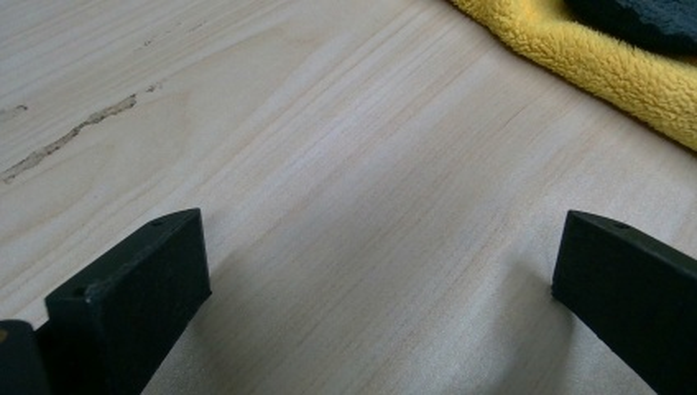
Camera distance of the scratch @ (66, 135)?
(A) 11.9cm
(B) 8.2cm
(A)
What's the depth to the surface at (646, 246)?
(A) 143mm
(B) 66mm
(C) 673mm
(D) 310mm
(B)
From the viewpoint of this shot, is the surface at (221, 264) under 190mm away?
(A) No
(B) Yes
(B)
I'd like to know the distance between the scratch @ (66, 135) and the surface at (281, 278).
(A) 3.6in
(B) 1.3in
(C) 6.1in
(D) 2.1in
(A)
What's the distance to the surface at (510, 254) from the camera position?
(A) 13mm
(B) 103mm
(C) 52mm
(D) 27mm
(B)
